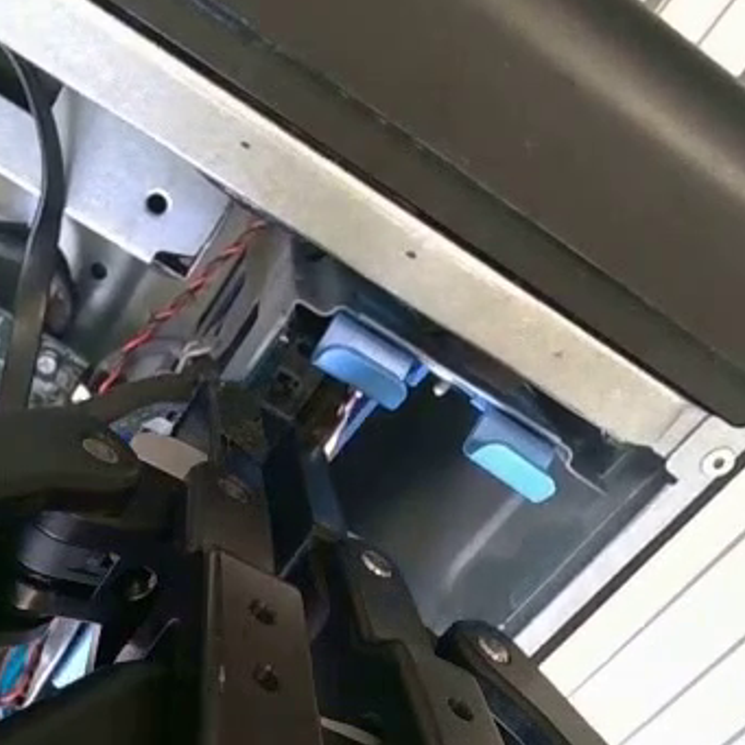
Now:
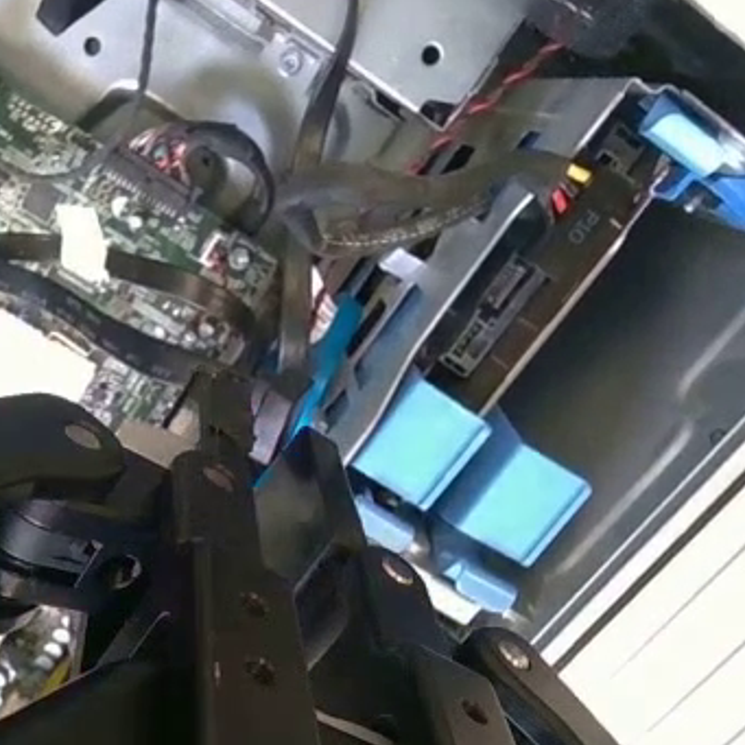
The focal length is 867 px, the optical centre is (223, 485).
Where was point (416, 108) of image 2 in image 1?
[148, 258]
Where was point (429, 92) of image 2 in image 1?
[160, 242]
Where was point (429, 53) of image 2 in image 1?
[155, 201]
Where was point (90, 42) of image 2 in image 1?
out of view
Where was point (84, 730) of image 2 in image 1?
on the gripper
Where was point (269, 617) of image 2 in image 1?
on the gripper
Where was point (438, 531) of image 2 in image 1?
hidden
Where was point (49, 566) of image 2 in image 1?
on the gripper
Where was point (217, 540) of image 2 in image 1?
on the gripper
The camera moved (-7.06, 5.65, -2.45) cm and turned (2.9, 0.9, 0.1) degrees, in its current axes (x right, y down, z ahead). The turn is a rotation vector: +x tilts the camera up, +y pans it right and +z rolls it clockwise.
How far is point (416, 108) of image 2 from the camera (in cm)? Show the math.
In image 1: (148, 258)
Lens distortion: small
With the camera's turn undone = (148, 258) rotated by (-2.9, -0.9, -0.1) degrees = (135, 304)
Disparity in x = 135 − 416 = -281 px
Pixels from centre = 135 − 223 = -88 px
Depth = (focal length × move right − pixels from centre × move ahead) / disparity = (867 × (-7.06) − (-88) × (-2.45)) / (-281) = (-6121.02 − 215.6) / (-281) = -6336.62 / (-281) = 22.6 cm
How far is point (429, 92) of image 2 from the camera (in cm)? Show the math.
In image 1: (160, 242)
Lens distortion: small
With the camera's turn undone = (160, 242) rotated by (-2.9, -0.9, -0.1) degrees = (147, 289)
Disparity in x = 147 − 429 = -282 px
Pixels from centre = 147 − 223 = -76 px
Depth = (focal length × move right − pixels from centre × move ahead) / disparity = (867 × (-7.06) − (-76) × (-2.45)) / (-282) = (-6121.02 − 186.2) / (-282) = -6307.22 / (-282) = 22.4 cm
